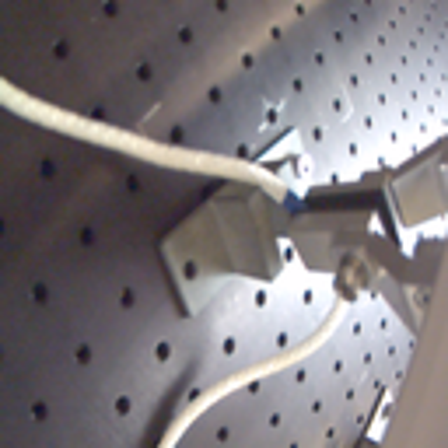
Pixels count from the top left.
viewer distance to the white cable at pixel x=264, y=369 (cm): 15.9
